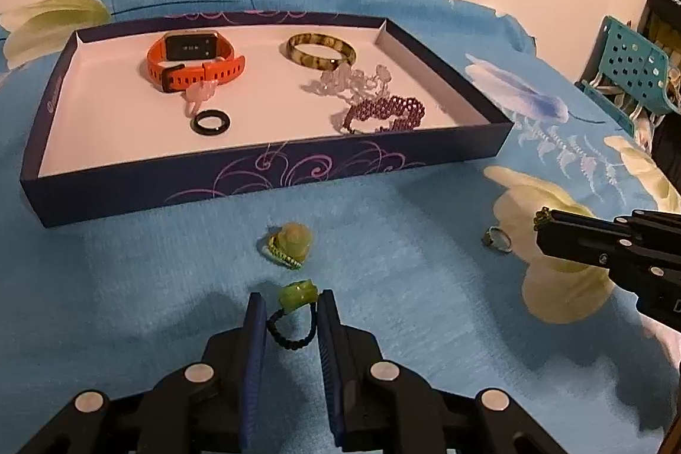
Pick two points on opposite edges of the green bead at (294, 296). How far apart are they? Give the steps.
Physical span ≈ 1.4 cm
Edges: (280, 302), (316, 287)
Span in the image = sqrt((316 - 280)^2 + (302 - 287)^2) = 39 px
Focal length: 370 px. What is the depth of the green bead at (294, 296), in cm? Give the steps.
Depth = focal length * physical span / span in the image = 370 * 1.4 / 39 = 13.3 cm
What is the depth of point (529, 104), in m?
0.32
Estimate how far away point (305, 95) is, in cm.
24.9
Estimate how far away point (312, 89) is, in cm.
25.6
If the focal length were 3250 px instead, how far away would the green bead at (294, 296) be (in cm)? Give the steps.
Depth = focal length * physical span / span in the image = 3250 * 1.4 / 39 = 116.7 cm
